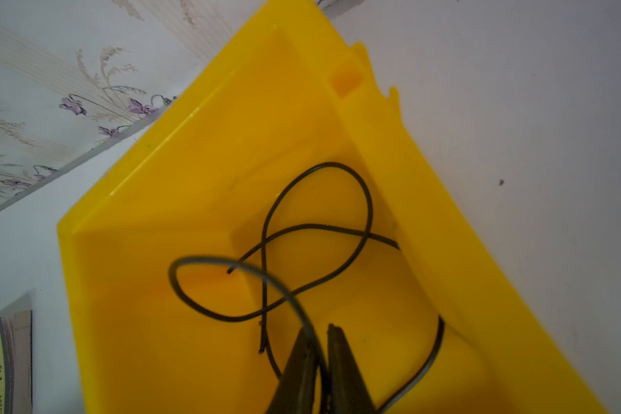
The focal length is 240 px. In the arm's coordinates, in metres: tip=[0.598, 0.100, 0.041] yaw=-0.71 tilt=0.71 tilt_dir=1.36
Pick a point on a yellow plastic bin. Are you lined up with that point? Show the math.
Yellow plastic bin: at (286, 105)
Spot straight below the gripper: (339, 318)
Error right in the image: about -0.002 m
Error up in the image: about 0.080 m
Image right, in the arm's axes = (cos(yaw), sin(yaw)) = (cos(-0.71), sin(-0.71)) = (0.758, -0.652)
Image up, in the arm's axes = (-sin(yaw), cos(yaw)) = (0.652, 0.758)
Move = error right * image right + error up * image up = -0.002 * (0.758, -0.652) + 0.080 * (0.652, 0.758) = (0.051, 0.062) m
New position = tip + move = (0.598, 0.100) + (0.051, 0.062) = (0.649, 0.162) m
Distance to move = sqrt(0.051^2 + 0.062^2) = 0.080 m
Lined up (within 0.02 m)? 0.080 >= 0.02, so no
